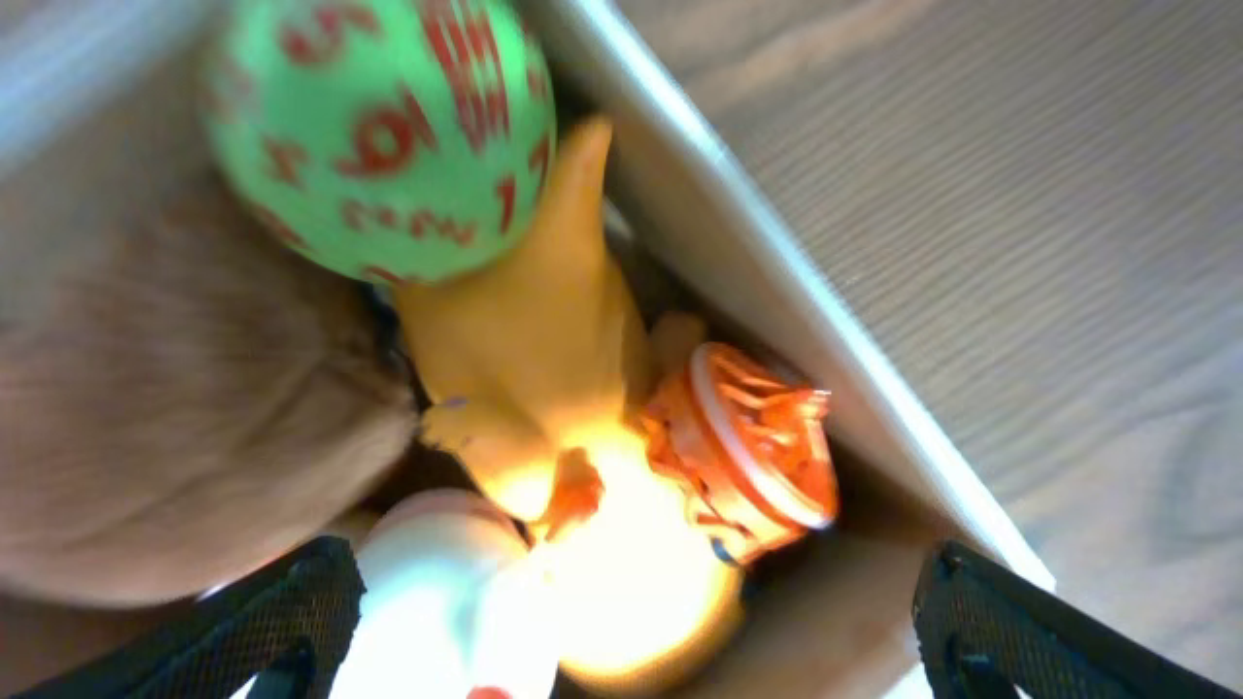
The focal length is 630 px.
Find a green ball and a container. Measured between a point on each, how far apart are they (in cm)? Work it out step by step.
Green ball: pixel (377, 105), depth ~ 10.5 cm
Container: pixel (101, 138), depth ~ 11.7 cm
Difference in the image plane ~ 5.7 cm
Depth difference = 11.7 - 10.5 = 1.2 cm
Total distance = sqrt(difference in the image plane**2 + depth difference**2) = sqrt(5.7**2 + 1.2**2) = 5.8 cm
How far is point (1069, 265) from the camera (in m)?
0.230
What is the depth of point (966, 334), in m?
0.227
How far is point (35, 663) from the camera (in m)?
0.140
